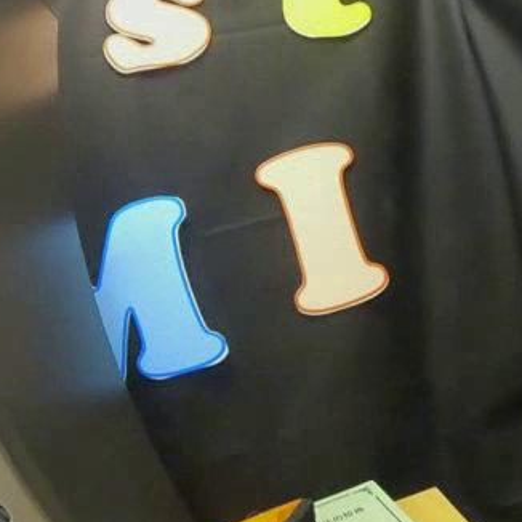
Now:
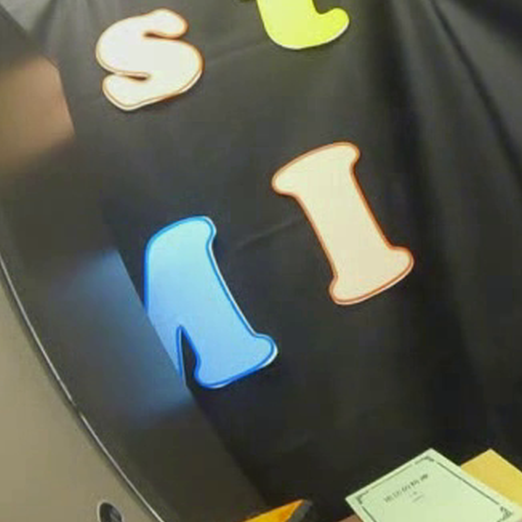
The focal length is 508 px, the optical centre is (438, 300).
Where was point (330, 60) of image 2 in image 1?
[343, 54]
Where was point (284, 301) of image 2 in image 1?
[244, 300]
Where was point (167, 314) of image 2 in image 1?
[117, 295]
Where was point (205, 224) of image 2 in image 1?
[176, 206]
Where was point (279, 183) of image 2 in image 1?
[263, 175]
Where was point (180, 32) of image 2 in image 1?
[195, 2]
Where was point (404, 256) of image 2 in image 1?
[379, 274]
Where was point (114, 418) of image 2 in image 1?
[29, 406]
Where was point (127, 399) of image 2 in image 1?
[50, 385]
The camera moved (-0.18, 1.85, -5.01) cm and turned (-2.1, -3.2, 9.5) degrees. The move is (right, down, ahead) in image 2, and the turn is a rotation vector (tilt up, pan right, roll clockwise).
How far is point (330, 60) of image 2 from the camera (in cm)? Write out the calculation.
In image 1: (343, 54)
Lens distortion: too large to triangulate
Depth ≈ 84.1 cm
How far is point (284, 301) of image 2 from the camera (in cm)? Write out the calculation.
In image 1: (244, 300)
Lens distortion: too large to triangulate
Depth ≈ 80.1 cm
